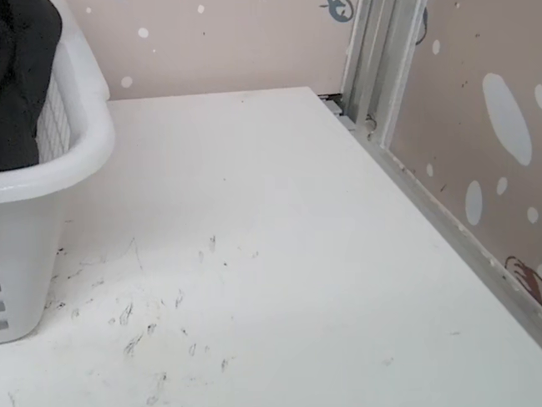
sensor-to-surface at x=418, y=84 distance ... 19 inches
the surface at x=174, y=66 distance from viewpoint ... 19 inches
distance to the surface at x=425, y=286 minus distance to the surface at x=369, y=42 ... -7 inches
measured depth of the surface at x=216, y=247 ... 13 inches
